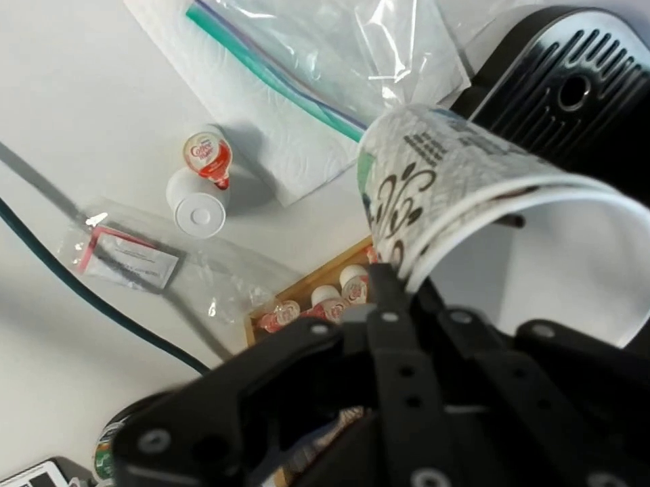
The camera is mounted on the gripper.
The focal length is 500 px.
Input: From this vantage point, how far off is the paper cup located at (451, 170) in inches?
Output: Approx. 7.1 inches.
Input: Tell me the distance from the camera to pixel (196, 183). (Unit: inches)
Output: Approx. 14.2 inches.
Input: Find the depth of pixel (432, 309). (Unit: inches)
Output: Approx. 5.4 inches.
Input: How big is the depth gap between pixel (154, 371) and pixel (419, 364) in inches?
Output: Approx. 14.1 inches.
Input: Could you estimate how far pixel (556, 435) is from the camera in inches?
Output: Approx. 3.1 inches.
Input: How much is the distance from pixel (403, 324) to the paper cup located at (451, 170) in inches?
Output: Approx. 3.0 inches.
Input: What's the depth to pixel (227, 71) in inches?
Output: Approx. 14.1 inches.
